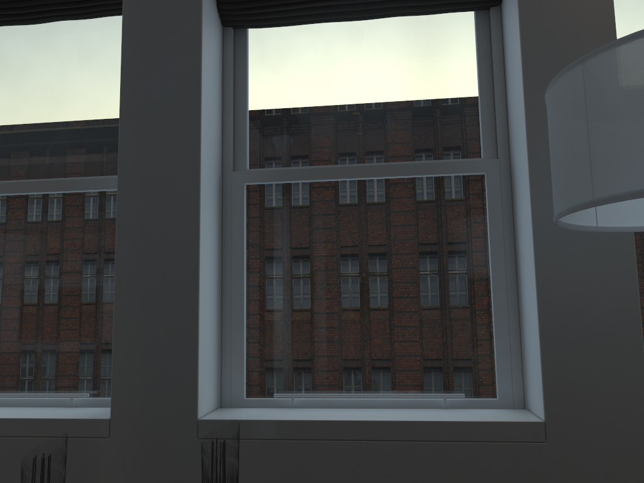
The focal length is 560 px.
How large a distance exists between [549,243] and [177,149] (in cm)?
168

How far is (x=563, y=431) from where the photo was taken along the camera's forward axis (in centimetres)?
221

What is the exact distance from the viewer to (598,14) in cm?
240

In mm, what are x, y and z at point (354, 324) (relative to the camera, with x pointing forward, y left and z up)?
(2695, -156, -403)

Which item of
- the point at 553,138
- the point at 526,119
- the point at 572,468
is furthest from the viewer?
the point at 526,119

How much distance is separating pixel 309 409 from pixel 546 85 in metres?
1.78

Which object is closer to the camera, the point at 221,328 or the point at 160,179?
the point at 160,179

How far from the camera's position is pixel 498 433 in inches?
88.2

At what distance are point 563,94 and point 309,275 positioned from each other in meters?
1.59

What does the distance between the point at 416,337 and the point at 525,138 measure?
103 centimetres

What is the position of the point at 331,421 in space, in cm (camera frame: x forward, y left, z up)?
(232, -4, -75)

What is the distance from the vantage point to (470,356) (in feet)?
8.56

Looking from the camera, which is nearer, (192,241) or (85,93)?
(192,241)

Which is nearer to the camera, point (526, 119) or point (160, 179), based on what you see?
point (526, 119)

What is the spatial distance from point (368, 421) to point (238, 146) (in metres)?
1.51

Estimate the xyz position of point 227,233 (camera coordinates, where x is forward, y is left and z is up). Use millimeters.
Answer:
(2819, 475, 40)

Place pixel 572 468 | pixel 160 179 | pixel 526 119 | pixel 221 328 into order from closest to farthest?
1. pixel 572 468
2. pixel 526 119
3. pixel 160 179
4. pixel 221 328

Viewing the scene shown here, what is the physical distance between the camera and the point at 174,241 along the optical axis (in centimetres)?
250

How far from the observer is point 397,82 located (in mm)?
2854

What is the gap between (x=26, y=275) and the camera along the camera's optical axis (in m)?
2.93

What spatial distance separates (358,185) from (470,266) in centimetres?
67

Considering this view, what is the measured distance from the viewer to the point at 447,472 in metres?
2.24

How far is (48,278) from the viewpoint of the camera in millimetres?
2913
